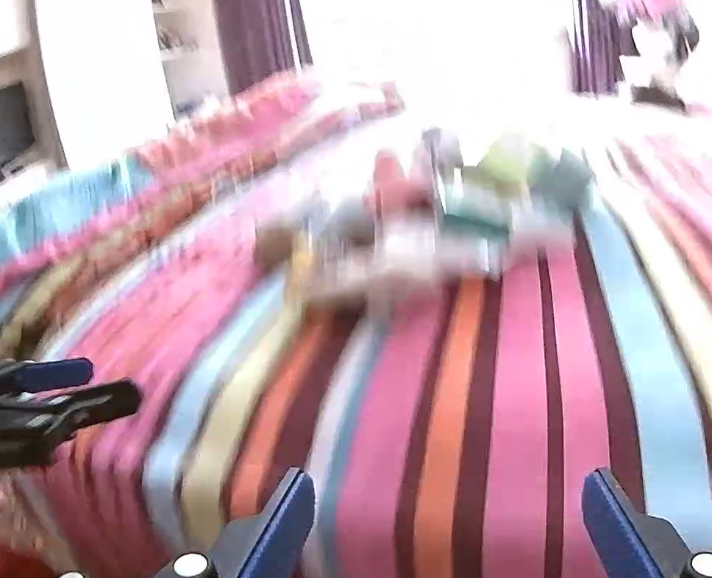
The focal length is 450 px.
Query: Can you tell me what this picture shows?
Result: A blurry view of a room shows a pile of assorted objects on a brightly striped cloth, with purple curtains at a bright window behind and gripper parts in the foreground.
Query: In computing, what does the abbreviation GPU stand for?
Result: Graphics processing unit
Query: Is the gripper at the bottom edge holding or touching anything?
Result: No, its open fingers don't appear to be holding anything.
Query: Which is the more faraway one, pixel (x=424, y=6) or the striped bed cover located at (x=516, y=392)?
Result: Pixel (x=424, y=6)
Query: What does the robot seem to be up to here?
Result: Possibly tidying or sorting items
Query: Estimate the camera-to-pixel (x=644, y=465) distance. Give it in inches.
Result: 5.8 in
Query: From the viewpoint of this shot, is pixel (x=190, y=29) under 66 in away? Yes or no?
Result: No
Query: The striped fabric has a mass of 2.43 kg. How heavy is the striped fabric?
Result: The striped fabric has a mass of 2.43 kg.
